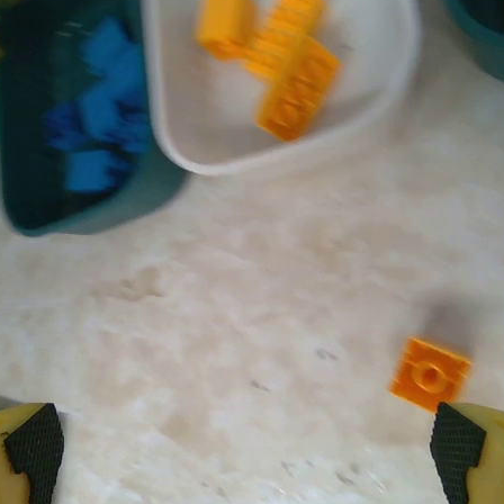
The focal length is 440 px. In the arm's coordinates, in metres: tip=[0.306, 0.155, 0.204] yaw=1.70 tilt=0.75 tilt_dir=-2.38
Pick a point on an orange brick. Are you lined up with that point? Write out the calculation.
Orange brick: pixel (431, 376)
Going straight down, the gripper lands at: (404, 356)
Gap right in the image ~ 0.018 m
Gap up in the image ~ -0.006 m
Image right, in the arm's axes = (cos(yaw), sin(yaw)) = (cos(1.70), sin(1.70)) = (-0.129, 0.992)
Image up, in the arm's axes = (-sin(yaw), cos(yaw)) = (-0.992, -0.129)
Move = gap right * image right + gap up * image up = 0.018 * (-0.129, 0.992) + (-0.006) * (-0.992, -0.129) = (0.004, 0.019) m
Goal = tip + move = (0.306, 0.155) + (0.004, 0.019) = (0.310, 0.174) m
Length of the move = sqrt(0.004**2 + 0.019**2) = 0.019 m
Lined up (within 0.02 m)? 0.019 < 0.02, so yes
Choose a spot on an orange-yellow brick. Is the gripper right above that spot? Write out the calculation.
Orange-yellow brick: pixel (228, 11)
Going straight down, the gripper lands at: (404, 356)
Gap right in the image ~ -0.100 m
Gap up in the image ~ 0.238 m
Image right, in the arm's axes = (cos(yaw), sin(yaw)) = (cos(1.70), sin(1.70)) = (-0.129, 0.992)
Image up, in the arm's axes = (-sin(yaw), cos(yaw)) = (-0.992, -0.129)
Move = gap right * image right + gap up * image up = -0.100 * (-0.129, 0.992) + 0.238 * (-0.992, -0.129) = (-0.223, -0.130) m
Goal = tip + move = (0.306, 0.155) + (-0.223, -0.130) = (0.083, 0.025) m
Length of the move = sqrt((-0.223)**2 + (-0.130)**2) = 0.258 m
Lined up (within 0.02 m)? 0.258 >= 0.02, so no
